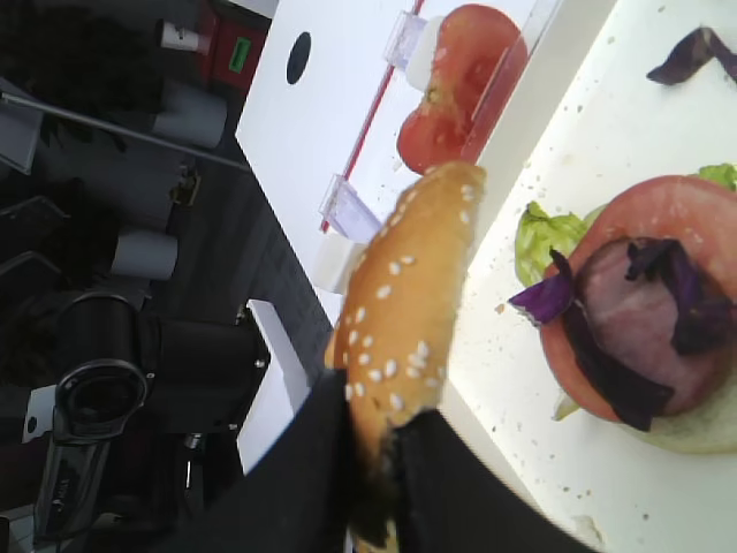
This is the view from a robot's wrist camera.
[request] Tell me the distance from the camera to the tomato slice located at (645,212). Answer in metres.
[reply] 0.205 m
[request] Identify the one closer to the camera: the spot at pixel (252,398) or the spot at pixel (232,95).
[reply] the spot at pixel (252,398)
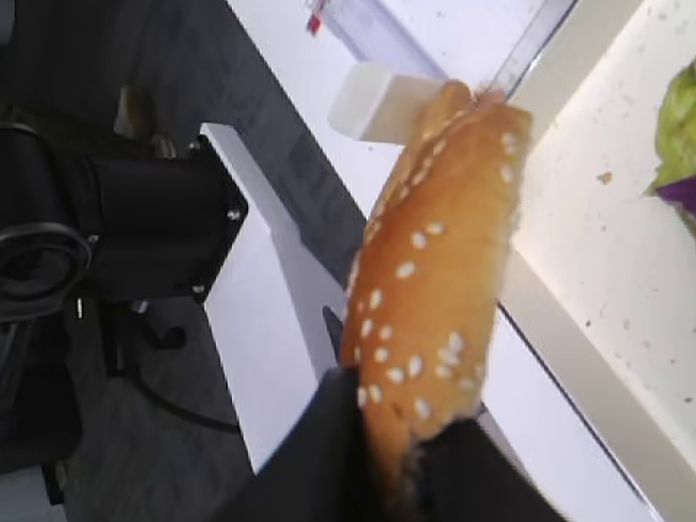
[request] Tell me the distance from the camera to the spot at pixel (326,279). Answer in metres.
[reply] 0.481 m
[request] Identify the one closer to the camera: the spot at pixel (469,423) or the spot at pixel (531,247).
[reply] the spot at pixel (469,423)
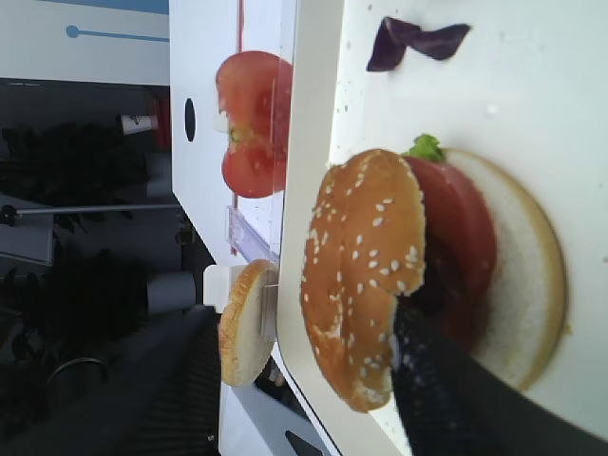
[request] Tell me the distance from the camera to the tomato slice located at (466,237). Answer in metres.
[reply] 0.154 m
